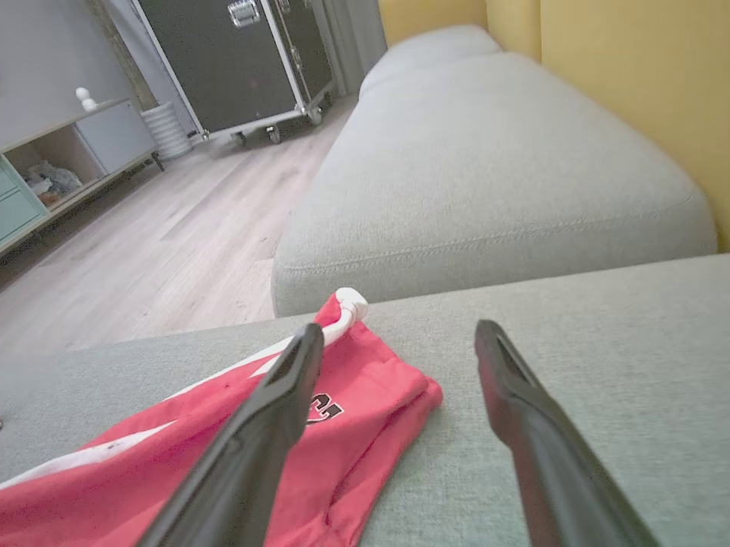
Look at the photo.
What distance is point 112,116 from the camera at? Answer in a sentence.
In camera coordinates, point 112,116 has a depth of 240.1cm.
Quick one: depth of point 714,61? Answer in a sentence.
The estimated depth of point 714,61 from the camera is 39.6cm.
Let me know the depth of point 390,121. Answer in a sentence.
The camera is separated from point 390,121 by 78.8cm.
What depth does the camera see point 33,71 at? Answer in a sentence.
Along the camera's viewing axis, point 33,71 is 234.7cm out.
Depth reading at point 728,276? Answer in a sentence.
Point 728,276 lies at roughly 24.6cm from the camera.
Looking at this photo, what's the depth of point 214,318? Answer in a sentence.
The camera is separated from point 214,318 by 105.3cm.
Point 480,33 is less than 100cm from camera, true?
no
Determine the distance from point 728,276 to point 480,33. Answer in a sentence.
The Euclidean distance from point 728,276 to point 480,33 measures 178.1cm.
